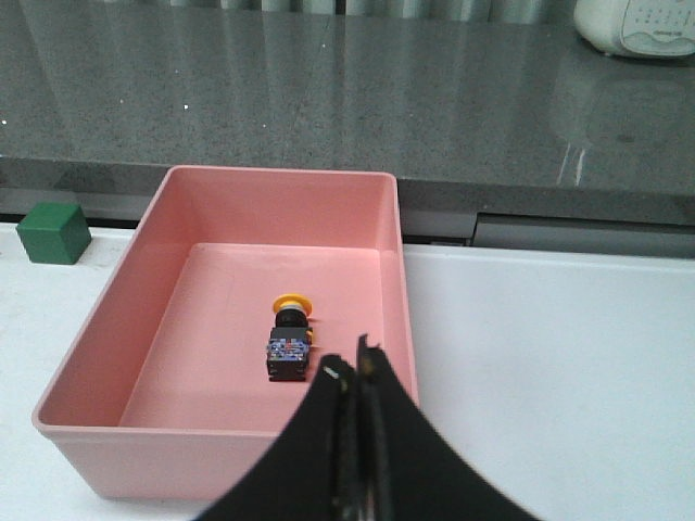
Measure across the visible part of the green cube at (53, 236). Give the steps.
Actual span ~ 6.5 cm
Opposite edges: (53, 203), (53, 263)
Span in pixels = 263 - 203 = 60 px
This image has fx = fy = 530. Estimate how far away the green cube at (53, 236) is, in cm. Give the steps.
Distance from the camera = focal length * actual span / span in pixels = 530 * 6.5 / 60 = 57.4 cm
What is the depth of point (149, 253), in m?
0.498
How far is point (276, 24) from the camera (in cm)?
98.4
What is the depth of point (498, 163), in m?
0.611
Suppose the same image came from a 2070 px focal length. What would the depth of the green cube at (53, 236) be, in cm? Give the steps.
Distance from the camera = focal length * actual span / span in pixels = 2070 * 6.5 / 60 = 224.2 cm
